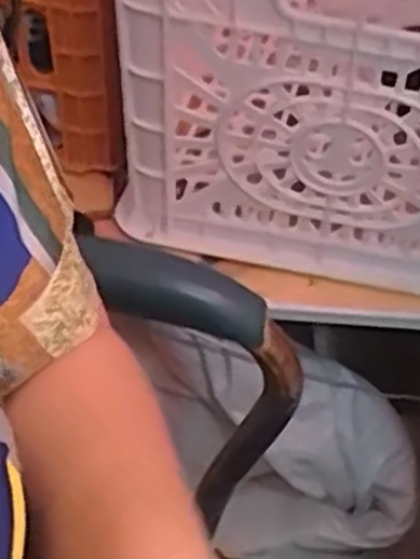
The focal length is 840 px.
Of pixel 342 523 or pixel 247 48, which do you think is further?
pixel 342 523

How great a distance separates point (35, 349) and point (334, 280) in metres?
0.361

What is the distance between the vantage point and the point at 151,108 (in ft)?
1.912

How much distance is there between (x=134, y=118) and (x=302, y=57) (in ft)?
0.459

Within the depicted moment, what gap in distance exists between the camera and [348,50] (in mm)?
507

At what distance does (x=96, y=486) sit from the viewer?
0.943 ft

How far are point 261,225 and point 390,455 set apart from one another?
0.899 feet

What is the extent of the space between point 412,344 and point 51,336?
0.740 m

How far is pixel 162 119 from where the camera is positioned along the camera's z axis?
0.585 metres

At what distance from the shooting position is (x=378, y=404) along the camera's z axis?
0.782 meters

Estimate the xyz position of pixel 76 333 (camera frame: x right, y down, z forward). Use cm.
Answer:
(-5.4, 2.2, 35.0)

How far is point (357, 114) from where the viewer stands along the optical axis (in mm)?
540

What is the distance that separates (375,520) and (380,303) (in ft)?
0.882

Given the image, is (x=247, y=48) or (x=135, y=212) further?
(x=135, y=212)

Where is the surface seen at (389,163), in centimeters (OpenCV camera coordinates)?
(12.2, -7.9, 56.1)

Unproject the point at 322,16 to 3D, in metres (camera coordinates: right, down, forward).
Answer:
(0.067, -0.157, 0.494)

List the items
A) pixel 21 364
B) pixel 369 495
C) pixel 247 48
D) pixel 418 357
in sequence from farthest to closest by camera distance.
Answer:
pixel 418 357 > pixel 369 495 > pixel 247 48 > pixel 21 364

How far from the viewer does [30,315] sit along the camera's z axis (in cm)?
32.6

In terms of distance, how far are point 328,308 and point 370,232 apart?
0.071 m

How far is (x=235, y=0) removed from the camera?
0.504m

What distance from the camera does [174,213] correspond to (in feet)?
2.166

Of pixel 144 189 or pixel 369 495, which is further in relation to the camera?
pixel 369 495

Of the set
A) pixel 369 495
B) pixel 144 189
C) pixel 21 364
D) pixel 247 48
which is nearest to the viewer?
pixel 21 364
